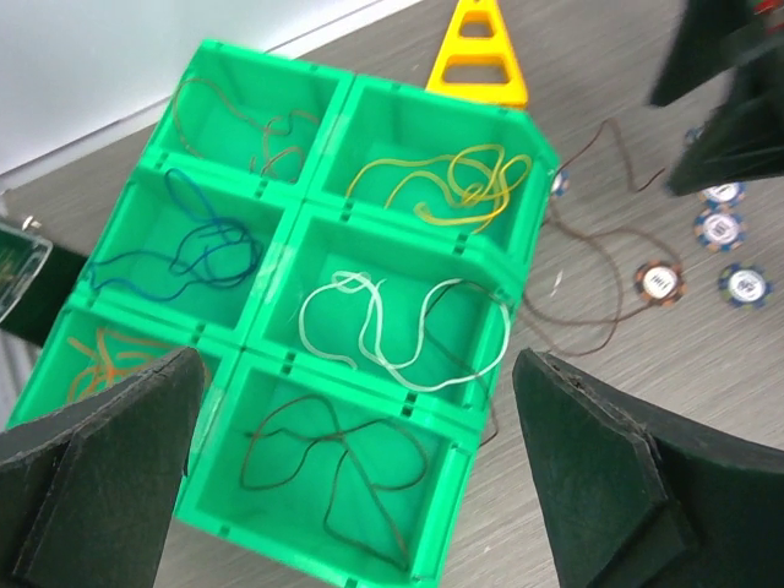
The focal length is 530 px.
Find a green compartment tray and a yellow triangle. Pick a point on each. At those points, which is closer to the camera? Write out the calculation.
Green compartment tray: pixel (270, 478), depth ≈ 42.3 cm
Yellow triangle: pixel (464, 49), depth ≈ 51.0 cm
Comparison: 42.3 < 51.0
Answer: green compartment tray
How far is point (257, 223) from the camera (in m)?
0.452
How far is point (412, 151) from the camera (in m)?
0.492
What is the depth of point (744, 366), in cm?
42.3
